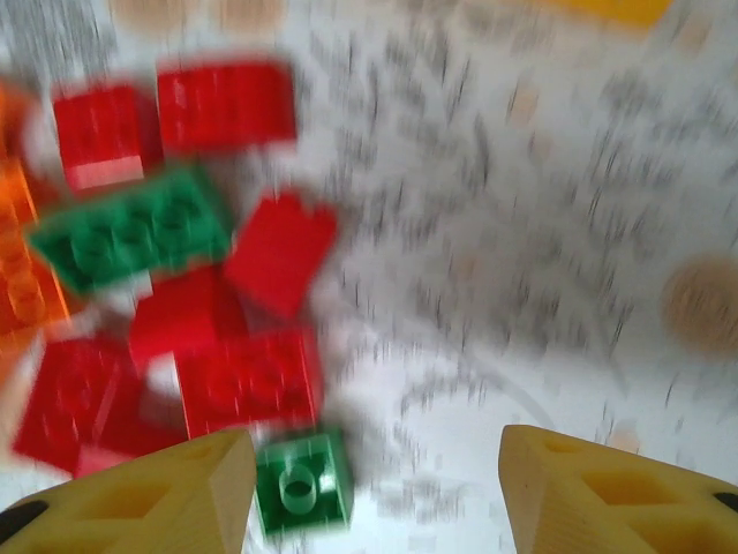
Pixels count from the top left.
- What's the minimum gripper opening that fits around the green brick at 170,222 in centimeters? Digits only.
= 3.0
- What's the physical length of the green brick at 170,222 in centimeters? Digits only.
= 6.5
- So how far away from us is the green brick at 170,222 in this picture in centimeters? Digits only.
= 16.6
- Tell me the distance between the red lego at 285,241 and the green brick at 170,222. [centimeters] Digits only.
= 4.3
